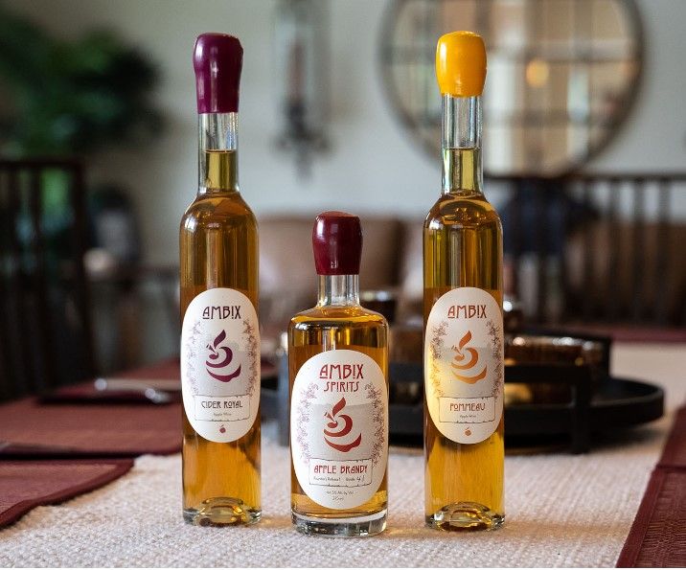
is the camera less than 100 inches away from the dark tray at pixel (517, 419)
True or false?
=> True.
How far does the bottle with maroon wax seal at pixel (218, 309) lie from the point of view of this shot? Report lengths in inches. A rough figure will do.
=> Roughly 44 inches.
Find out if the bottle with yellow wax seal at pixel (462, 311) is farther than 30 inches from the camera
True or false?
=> True.
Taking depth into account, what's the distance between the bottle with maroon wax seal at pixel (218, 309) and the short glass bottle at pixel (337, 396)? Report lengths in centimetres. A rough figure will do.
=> roughly 11 centimetres
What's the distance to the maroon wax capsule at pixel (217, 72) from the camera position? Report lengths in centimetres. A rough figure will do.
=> It's about 112 centimetres away.
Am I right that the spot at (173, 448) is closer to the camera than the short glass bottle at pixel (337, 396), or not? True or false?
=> False.
